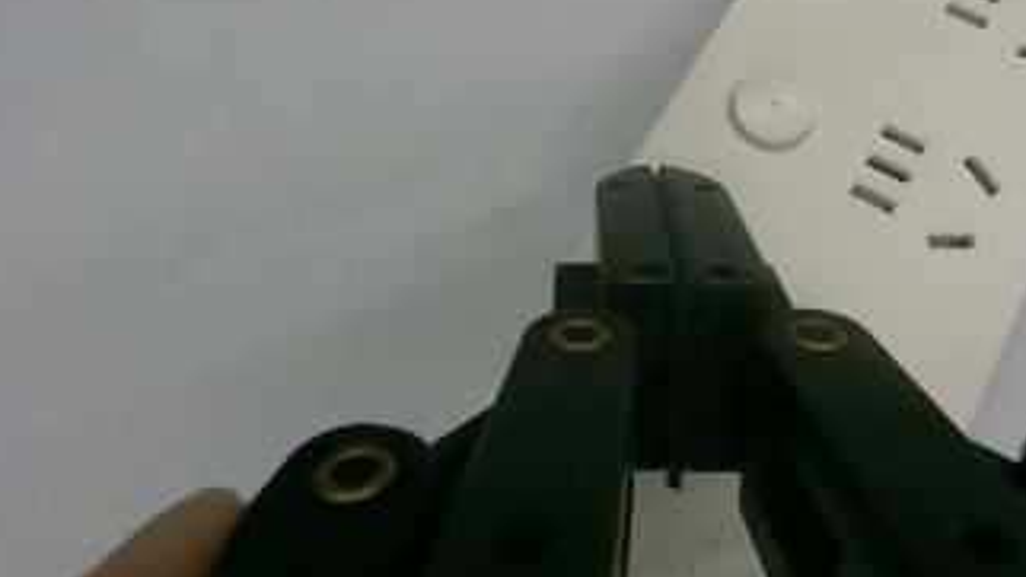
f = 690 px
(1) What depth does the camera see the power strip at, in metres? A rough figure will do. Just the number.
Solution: 0.13
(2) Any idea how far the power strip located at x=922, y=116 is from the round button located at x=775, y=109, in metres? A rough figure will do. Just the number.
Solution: 0.03
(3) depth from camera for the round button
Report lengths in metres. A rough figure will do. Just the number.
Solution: 0.13
